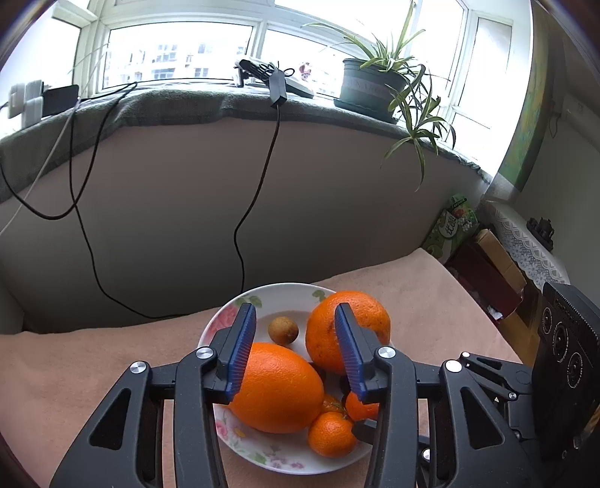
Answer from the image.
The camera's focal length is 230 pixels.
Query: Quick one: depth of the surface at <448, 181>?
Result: 57.3 centimetres
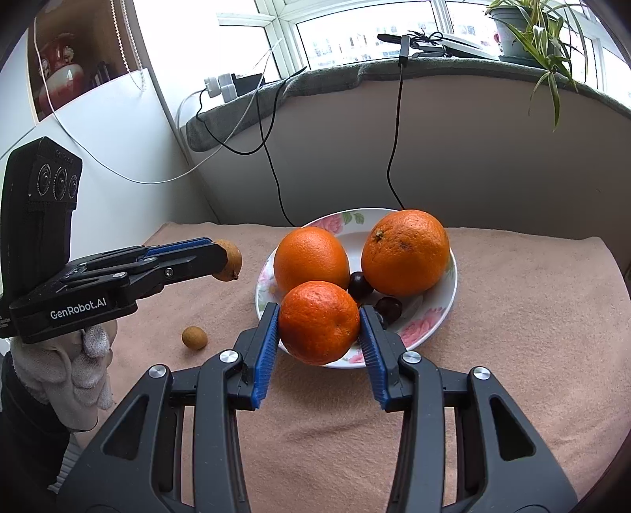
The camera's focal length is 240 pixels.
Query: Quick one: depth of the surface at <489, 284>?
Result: 18.2 centimetres
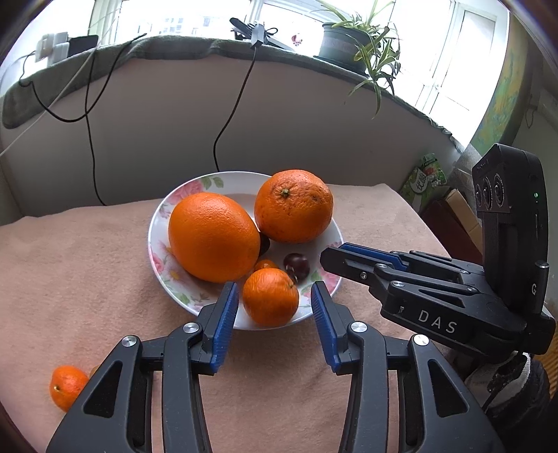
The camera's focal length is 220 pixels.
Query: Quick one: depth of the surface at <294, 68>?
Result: 29.1 centimetres
